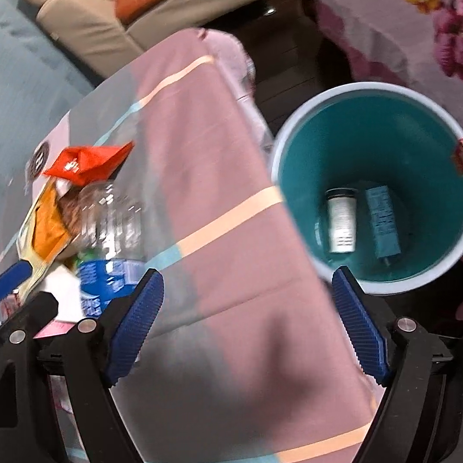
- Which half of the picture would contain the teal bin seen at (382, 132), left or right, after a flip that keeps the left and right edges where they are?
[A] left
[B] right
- B
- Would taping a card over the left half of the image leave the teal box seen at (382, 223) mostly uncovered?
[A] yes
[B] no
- A
